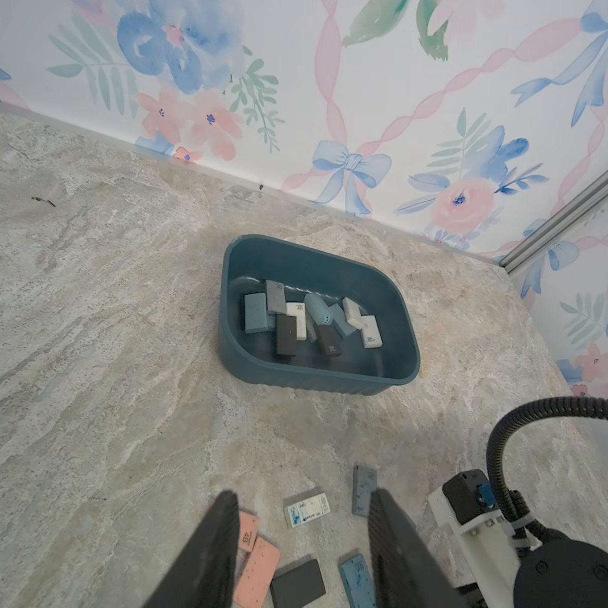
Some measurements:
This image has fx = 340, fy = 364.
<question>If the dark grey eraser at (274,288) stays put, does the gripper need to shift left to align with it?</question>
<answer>yes</answer>
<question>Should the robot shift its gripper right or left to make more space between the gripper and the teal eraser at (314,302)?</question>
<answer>left</answer>
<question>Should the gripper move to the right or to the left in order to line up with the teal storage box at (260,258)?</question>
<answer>left</answer>
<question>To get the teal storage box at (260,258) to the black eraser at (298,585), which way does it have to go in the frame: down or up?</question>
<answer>down</answer>
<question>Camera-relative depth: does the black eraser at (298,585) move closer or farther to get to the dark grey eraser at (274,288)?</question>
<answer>farther</answer>
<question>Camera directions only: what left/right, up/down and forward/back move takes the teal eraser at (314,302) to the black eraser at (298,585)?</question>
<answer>left 0.017 m; down 0.223 m; back 0.150 m</answer>
